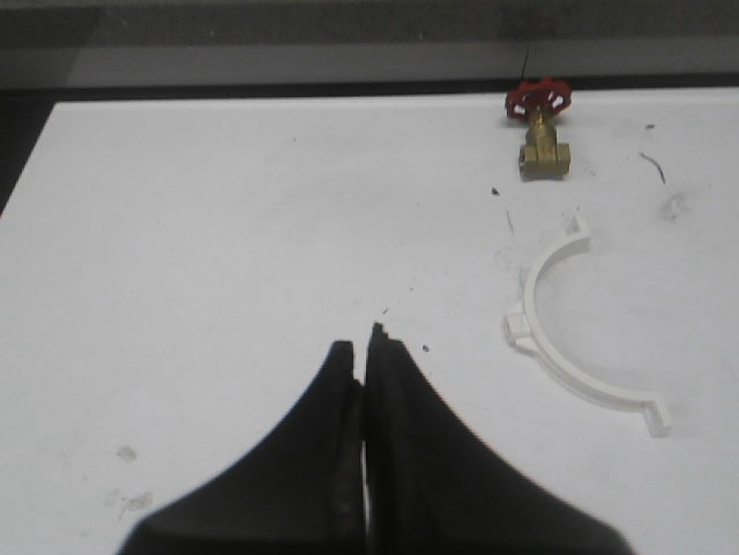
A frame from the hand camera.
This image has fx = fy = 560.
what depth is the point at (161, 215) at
about 43.6 centimeters
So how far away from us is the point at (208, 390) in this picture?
about 35.6 centimeters
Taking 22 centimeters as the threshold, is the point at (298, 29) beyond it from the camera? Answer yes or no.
yes
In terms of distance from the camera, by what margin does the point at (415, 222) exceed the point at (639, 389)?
about 7.6 centimeters
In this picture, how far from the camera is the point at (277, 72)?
about 49.4 centimeters
